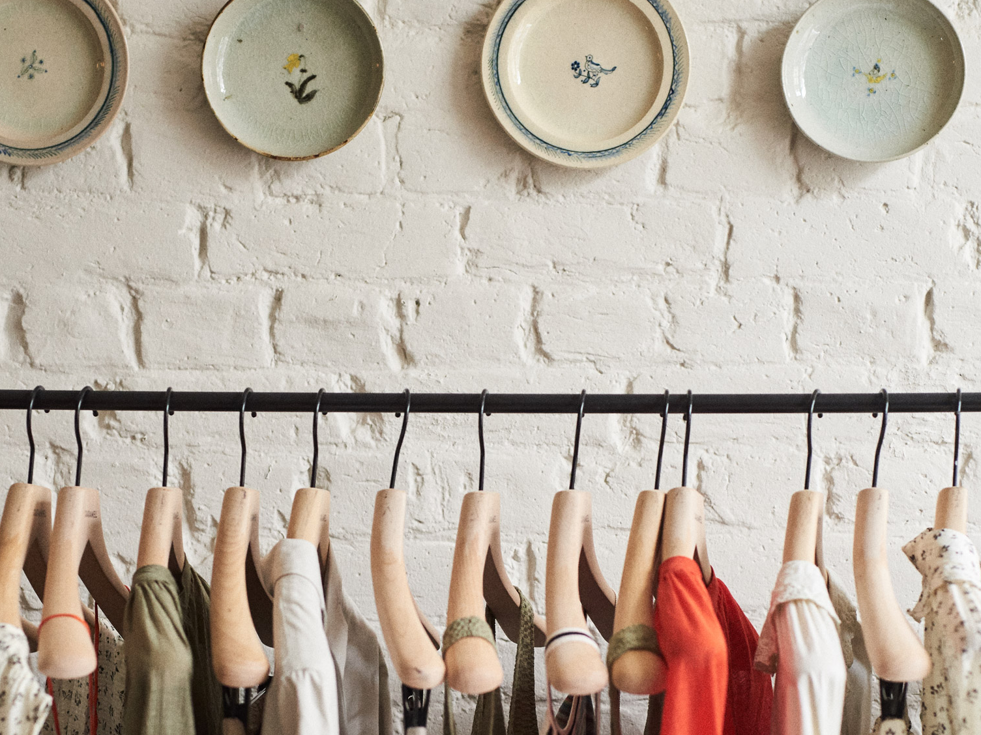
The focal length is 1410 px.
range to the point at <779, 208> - 5.0 ft
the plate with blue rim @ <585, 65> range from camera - 5.0 ft
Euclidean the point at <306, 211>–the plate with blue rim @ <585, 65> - 1.1 ft
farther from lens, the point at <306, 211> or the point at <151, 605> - the point at <306, 211>
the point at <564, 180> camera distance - 5.1 ft
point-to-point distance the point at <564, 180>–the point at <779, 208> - 0.8 ft
